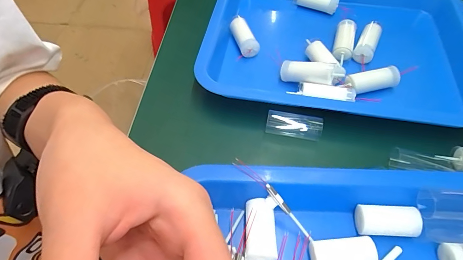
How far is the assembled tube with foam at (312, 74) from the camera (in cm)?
28.7
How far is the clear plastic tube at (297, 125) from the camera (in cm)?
26.9
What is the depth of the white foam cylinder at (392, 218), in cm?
21.4
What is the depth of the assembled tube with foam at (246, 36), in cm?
33.4
